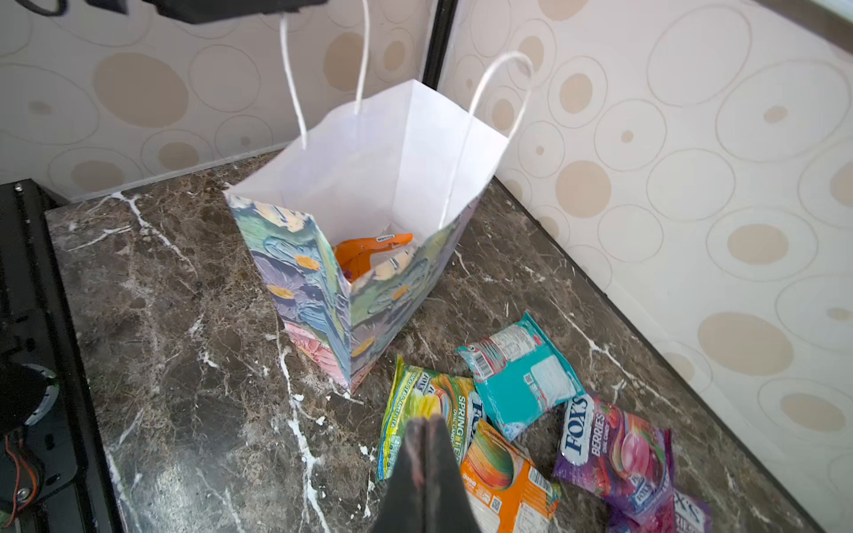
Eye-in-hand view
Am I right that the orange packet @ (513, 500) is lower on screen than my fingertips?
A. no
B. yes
B
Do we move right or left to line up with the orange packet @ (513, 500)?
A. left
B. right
B
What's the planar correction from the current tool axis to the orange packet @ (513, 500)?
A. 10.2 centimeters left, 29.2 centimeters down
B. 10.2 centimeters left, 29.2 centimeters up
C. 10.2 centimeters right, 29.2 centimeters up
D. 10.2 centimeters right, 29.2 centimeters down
D
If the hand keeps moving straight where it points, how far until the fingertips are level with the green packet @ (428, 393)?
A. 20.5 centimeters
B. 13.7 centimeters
A
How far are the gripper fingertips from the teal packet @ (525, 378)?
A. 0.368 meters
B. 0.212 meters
A
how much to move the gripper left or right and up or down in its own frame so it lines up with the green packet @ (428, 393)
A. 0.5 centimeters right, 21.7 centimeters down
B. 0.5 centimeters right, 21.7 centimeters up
A
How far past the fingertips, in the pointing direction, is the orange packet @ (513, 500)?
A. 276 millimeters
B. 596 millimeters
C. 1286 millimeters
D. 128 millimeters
D
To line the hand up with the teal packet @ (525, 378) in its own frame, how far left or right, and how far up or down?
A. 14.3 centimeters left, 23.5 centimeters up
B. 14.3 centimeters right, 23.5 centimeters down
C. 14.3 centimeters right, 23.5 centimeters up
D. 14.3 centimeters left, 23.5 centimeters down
B
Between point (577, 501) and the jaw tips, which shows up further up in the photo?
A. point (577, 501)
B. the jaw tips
B
